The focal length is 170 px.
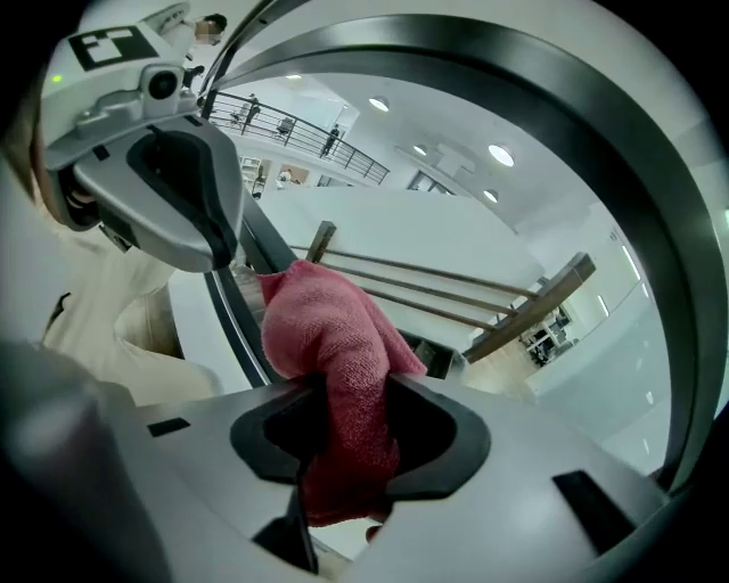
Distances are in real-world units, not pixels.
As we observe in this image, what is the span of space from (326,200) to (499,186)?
5958mm

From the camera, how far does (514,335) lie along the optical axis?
1.08m

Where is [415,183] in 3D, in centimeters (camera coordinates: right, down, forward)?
(266.6, -505.1, 739.1)

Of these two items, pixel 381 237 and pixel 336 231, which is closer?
pixel 381 237

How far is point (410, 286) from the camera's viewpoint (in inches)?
64.79

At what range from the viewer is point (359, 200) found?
184.1 centimetres

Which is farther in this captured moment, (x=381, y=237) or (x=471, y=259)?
(x=381, y=237)

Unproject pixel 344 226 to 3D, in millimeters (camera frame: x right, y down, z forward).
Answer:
(-184, -760, 2023)

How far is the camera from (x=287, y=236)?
108.97 inches

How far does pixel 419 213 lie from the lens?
1487 millimetres

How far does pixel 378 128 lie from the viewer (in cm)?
523.9

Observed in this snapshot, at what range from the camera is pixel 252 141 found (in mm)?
3211

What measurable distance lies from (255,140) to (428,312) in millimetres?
5501

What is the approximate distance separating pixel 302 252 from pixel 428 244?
72.80 inches

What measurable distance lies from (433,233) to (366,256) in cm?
73.9

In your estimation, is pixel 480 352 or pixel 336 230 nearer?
pixel 480 352

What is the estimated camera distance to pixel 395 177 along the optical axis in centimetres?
758.2

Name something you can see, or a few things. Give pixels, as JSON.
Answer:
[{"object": "dark handrail", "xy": [230, 326]}, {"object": "red cloth", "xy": [335, 366]}, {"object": "slanted wooden post", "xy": [545, 305]}]
